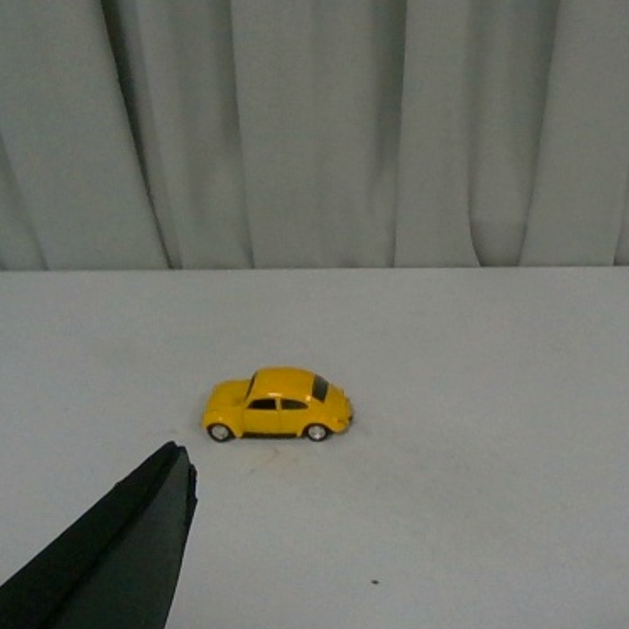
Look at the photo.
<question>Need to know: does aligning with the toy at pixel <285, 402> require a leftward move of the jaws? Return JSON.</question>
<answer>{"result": true}</answer>
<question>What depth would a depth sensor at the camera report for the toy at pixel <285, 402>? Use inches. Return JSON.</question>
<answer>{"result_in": 17.7}</answer>
